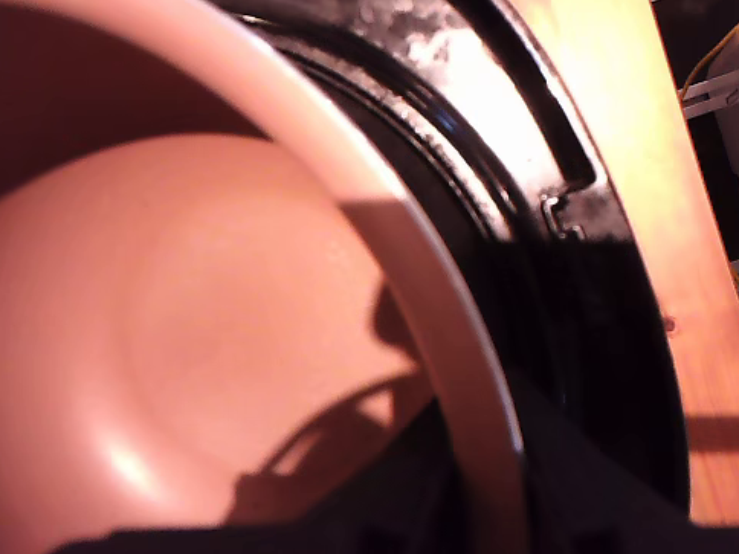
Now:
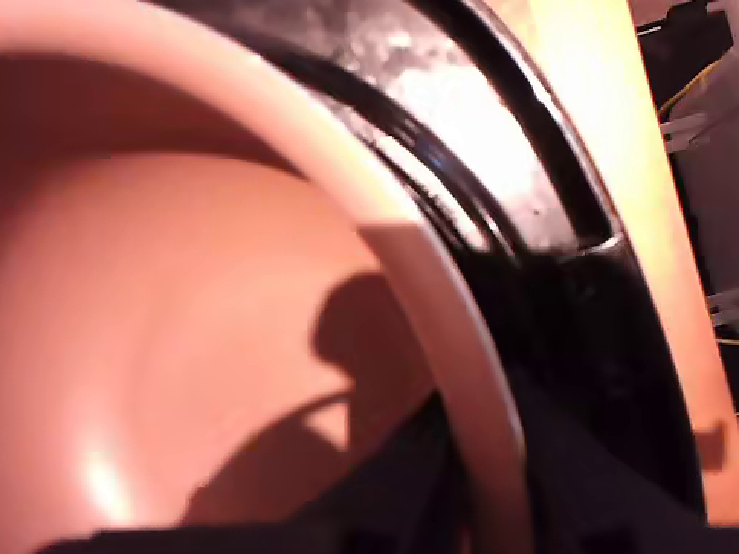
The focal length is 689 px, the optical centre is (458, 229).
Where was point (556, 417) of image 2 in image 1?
on the gripper
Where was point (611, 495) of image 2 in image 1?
on the gripper
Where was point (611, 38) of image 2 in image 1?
out of view
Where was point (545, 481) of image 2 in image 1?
on the gripper
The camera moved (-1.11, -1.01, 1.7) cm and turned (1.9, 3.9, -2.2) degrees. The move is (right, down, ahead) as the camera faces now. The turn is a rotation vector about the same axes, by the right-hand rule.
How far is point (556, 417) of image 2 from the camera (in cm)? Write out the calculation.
Same point in image 1: it moves with the camera, so can't triangulate
Depth by eye ≈ 10.7 cm
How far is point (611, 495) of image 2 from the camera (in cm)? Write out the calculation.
Same point in image 1: it moves with the camera, so can't triangulate
Depth by eye ≈ 8.4 cm
